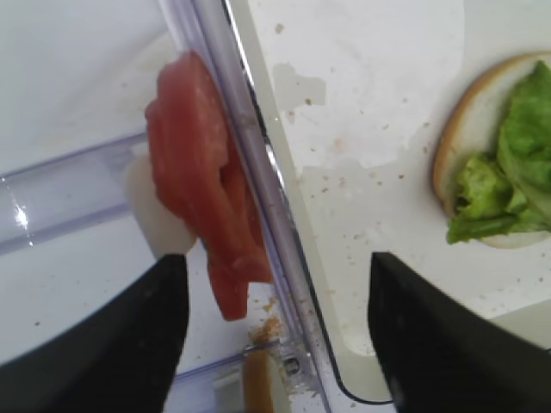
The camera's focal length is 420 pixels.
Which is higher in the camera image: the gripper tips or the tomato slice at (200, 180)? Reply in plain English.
The tomato slice at (200, 180) is higher in the camera image.
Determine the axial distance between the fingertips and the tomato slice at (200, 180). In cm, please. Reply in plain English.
In the pointing direction, the distance still to close between the jaws and the tomato slice at (200, 180) is 2.0 cm.
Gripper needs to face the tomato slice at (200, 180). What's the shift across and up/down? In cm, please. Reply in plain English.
To line the gripper up with the tomato slice at (200, 180), it should move 2.4 cm to the left and 2.5 cm up.
